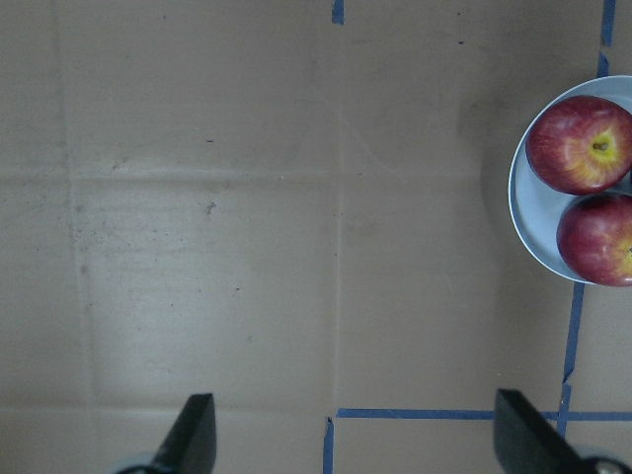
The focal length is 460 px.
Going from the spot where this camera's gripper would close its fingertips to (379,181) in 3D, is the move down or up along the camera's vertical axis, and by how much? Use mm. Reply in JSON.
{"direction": "up", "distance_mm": 110}

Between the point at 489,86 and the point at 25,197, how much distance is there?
432 millimetres

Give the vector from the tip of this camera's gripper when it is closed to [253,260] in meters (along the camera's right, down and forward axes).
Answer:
(-0.072, -0.037, 0.270)

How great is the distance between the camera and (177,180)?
1.373 feet

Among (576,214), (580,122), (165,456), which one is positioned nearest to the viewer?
(165,456)

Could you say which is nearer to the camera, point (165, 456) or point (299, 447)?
point (165, 456)

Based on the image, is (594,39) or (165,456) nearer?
(165,456)

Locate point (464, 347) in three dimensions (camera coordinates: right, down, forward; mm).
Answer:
(142, 105, 442)

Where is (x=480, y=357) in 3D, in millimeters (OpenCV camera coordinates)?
(158, 116, 444)

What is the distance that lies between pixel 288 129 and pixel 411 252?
6.24 inches

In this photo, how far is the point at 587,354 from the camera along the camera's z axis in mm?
442

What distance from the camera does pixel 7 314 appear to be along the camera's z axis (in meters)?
0.440

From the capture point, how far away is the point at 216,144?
16.25 inches

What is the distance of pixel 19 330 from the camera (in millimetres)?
443

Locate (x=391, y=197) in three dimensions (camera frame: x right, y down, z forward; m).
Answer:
(0.068, -0.038, 0.419)

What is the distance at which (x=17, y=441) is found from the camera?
461mm

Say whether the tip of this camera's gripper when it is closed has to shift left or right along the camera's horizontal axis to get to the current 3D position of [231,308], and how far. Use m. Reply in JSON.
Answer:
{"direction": "left", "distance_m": 0.094}

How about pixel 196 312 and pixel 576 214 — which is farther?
pixel 196 312

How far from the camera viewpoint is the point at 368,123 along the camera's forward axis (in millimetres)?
408

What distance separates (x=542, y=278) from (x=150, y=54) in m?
0.410

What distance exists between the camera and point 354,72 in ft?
1.314

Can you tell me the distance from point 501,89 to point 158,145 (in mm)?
308

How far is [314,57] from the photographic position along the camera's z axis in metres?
0.399

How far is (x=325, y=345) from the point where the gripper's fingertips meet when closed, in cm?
28.7

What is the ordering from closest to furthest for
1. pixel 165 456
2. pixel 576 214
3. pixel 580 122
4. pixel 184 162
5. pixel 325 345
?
1. pixel 165 456
2. pixel 580 122
3. pixel 576 214
4. pixel 184 162
5. pixel 325 345

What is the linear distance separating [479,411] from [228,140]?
1.167 ft

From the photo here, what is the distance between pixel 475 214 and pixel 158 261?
298mm
